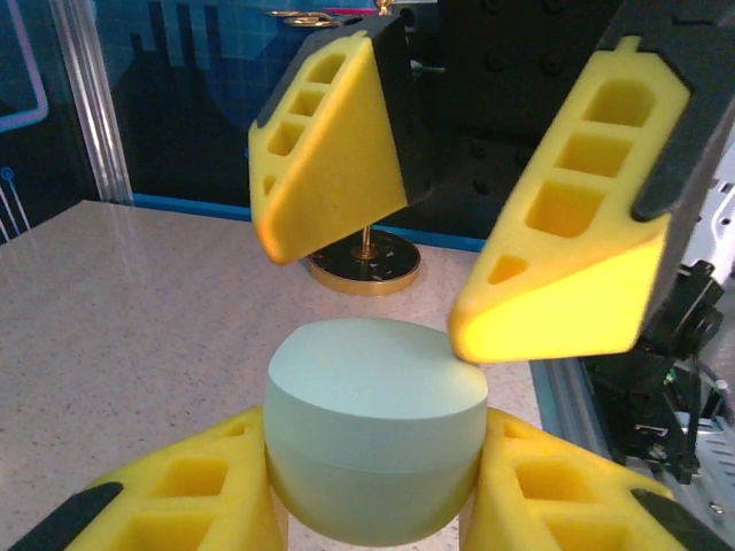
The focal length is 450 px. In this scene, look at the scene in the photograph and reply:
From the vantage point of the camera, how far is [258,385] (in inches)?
16.78

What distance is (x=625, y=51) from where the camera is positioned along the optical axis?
8.3 cm

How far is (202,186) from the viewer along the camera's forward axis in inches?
30.78

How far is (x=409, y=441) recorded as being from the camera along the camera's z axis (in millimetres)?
62

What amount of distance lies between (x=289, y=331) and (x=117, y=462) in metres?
0.204

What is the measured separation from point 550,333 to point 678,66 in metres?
0.051

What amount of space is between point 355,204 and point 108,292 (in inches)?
19.94

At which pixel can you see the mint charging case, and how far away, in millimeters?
(373, 431), 61 millimeters

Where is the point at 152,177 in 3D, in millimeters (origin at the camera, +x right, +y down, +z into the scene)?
(-382, -173, 788)

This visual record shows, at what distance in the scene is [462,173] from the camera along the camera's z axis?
160mm

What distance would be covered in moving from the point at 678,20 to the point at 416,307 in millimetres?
477

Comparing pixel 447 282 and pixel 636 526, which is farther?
pixel 447 282

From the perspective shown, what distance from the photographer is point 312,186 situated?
0.390ft

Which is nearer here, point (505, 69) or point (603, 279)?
point (603, 279)

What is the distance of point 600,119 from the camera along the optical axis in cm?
8.5

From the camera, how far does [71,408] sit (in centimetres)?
38.8

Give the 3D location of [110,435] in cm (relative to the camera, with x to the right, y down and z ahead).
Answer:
(-21.3, 13.4, 36.8)

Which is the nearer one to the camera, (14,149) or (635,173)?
(635,173)
